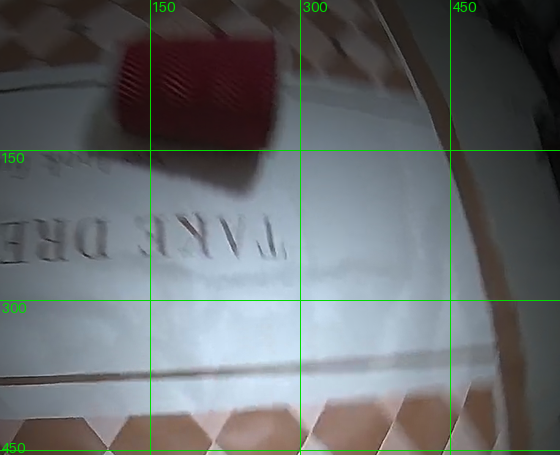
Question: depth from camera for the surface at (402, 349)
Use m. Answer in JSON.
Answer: {"answer_m": 0.280}

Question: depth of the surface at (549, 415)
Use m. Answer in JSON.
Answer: {"answer_m": 1.159}

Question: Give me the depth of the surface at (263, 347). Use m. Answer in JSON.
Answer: {"answer_m": 0.251}

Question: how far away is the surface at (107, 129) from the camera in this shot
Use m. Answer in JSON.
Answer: {"answer_m": 0.285}

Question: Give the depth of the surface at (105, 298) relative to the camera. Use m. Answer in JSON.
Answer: {"answer_m": 0.234}

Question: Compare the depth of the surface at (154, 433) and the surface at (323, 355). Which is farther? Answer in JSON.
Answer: {"answer": "surface at (323, 355)"}

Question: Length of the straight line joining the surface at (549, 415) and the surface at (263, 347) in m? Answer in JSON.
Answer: {"answer_m": 1.351}

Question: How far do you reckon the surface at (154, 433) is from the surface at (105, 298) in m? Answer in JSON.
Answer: {"answer_m": 0.080}

